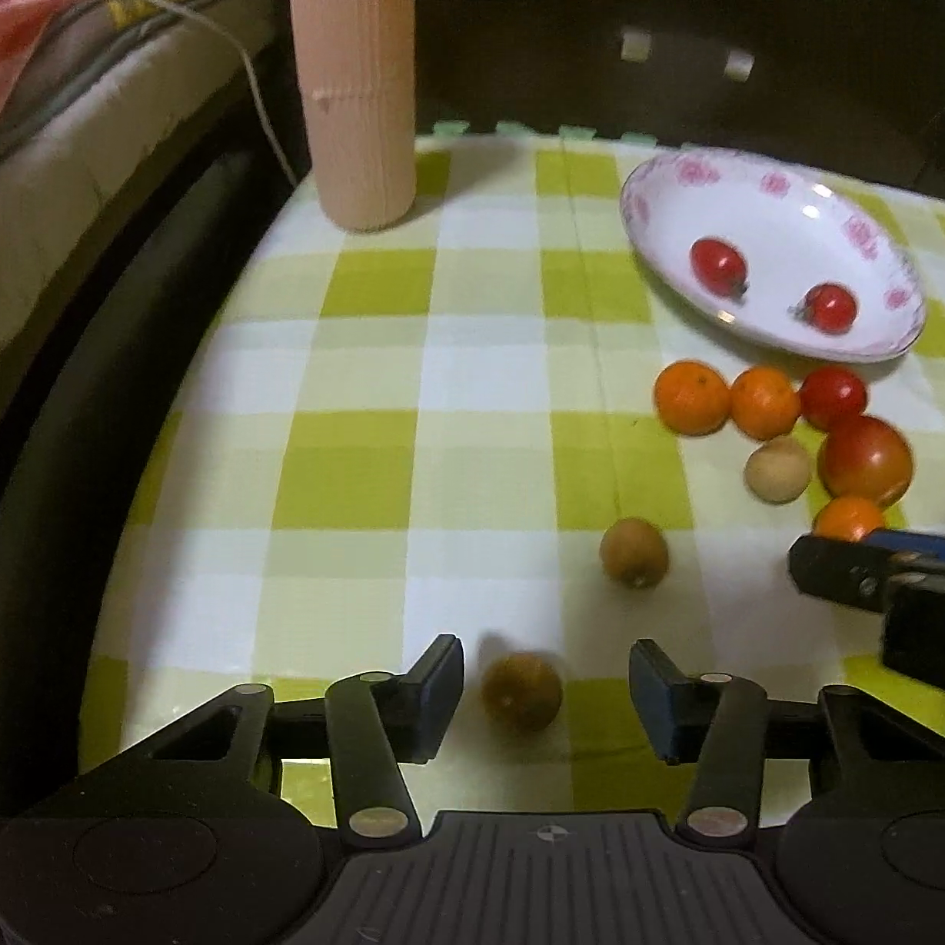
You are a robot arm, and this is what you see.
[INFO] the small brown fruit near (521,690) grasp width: 2.6 cm.
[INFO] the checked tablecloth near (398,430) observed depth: 22.6 cm.
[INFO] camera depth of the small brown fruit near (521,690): 17.4 cm.
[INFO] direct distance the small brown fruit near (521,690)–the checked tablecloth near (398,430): 11.6 cm.
